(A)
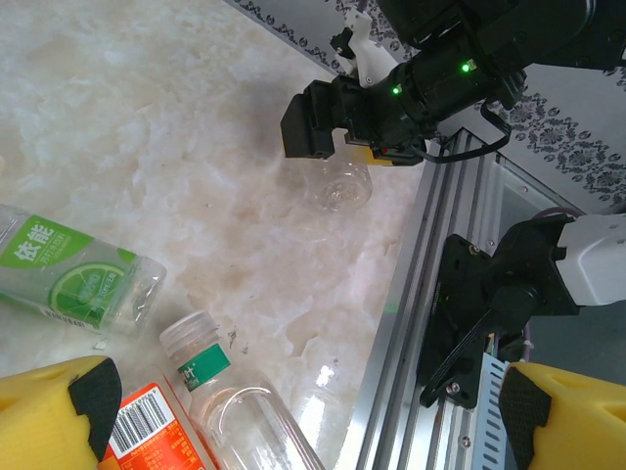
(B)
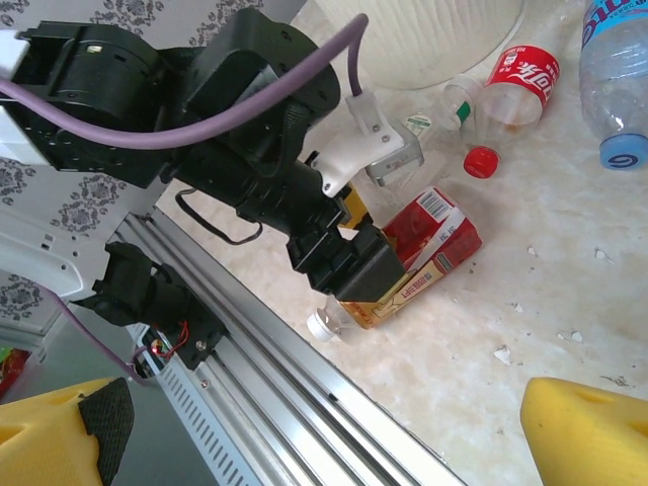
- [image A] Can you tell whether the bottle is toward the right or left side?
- Left
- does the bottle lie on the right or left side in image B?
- Right
